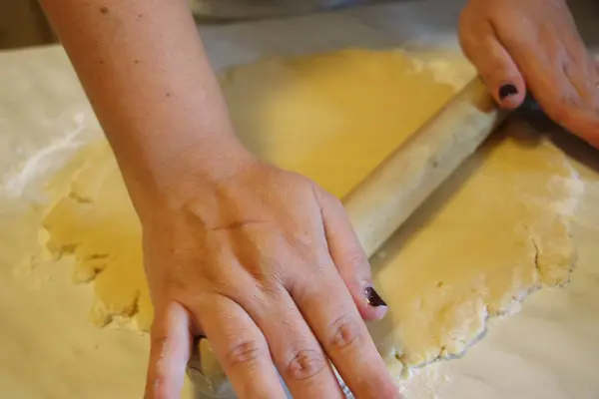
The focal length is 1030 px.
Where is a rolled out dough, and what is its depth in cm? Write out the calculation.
Location: (339, 154)
Edge pixels: (76, 178), (567, 213)
Size in the image = sqrt((567 - 76)^2 + (213 - 178)^2) = 492 px
Actual size: about 33.5 cm
Distance = focal length * actual size / size in the image = 1030 * 33.5 / 492 = 70.1 cm
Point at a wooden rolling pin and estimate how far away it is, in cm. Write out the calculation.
Location: (421, 165)
Edge pixels: (355, 230), (489, 95)
Size in the image = sqrt((489 - 355)^2 + (230 - 95)^2) = 190 px
Actual size: about 12.3 cm
Distance = focal length * actual size / size in the image = 1030 * 12.3 / 190 = 66.7 cm
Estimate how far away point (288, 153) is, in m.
0.73
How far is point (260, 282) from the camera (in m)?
0.55
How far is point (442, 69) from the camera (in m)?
0.81
